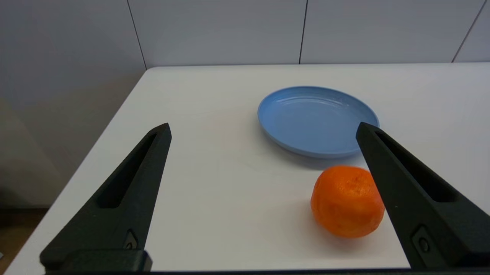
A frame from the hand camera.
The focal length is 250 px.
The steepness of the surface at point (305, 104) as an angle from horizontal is 9°.
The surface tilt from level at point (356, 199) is 28°.
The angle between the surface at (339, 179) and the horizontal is 18°.
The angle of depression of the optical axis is 40°.
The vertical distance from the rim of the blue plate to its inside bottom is 2 cm.
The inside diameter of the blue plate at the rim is 19 cm.
